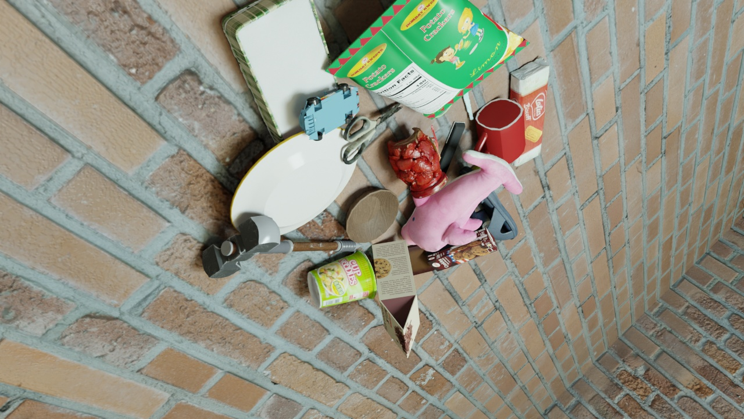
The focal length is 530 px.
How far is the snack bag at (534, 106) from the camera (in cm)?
108.8
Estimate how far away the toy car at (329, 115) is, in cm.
74.1
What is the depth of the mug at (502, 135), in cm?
102.8
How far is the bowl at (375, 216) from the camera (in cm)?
98.4
